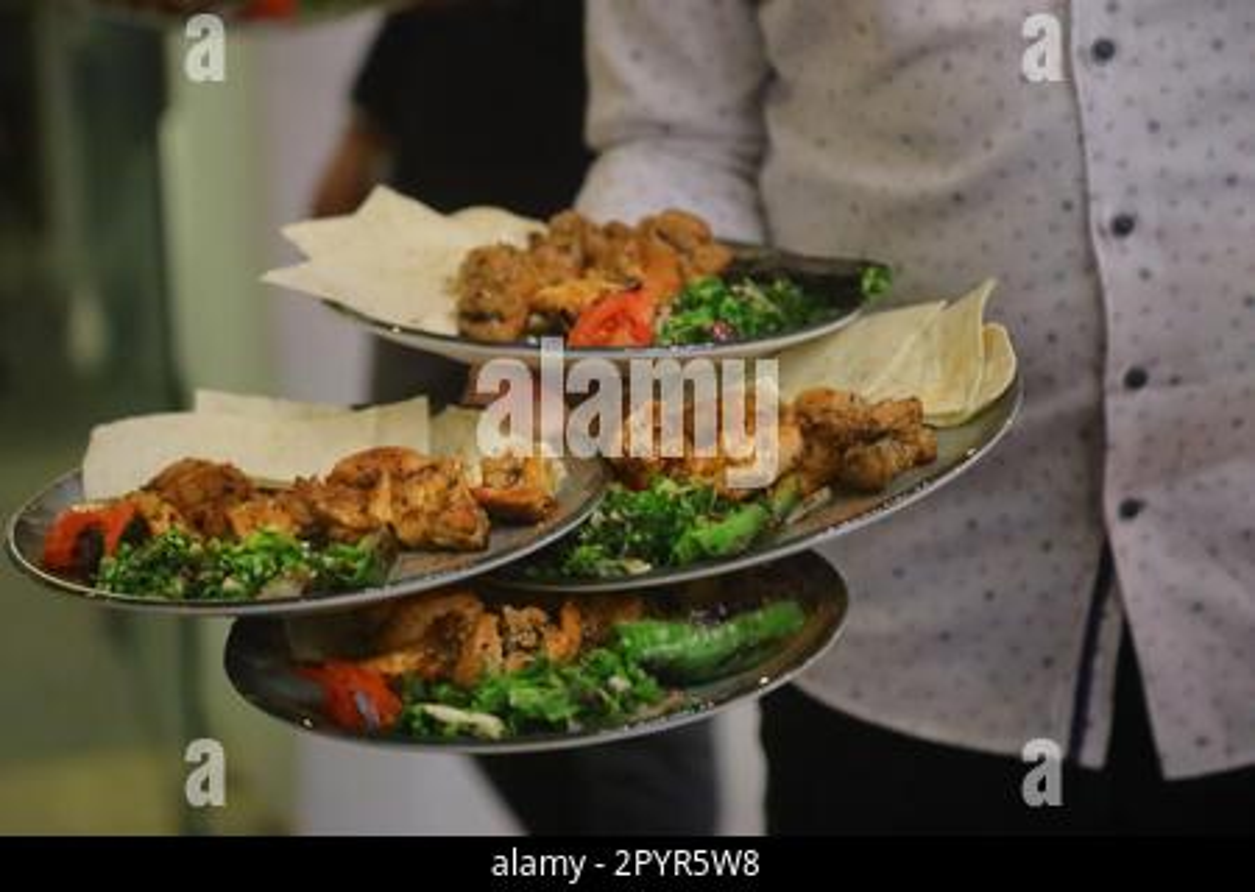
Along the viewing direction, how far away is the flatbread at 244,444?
1.48 m
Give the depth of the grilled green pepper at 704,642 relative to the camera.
1.40 m
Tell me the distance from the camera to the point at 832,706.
1.75 m
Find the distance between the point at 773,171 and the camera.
1.75 m
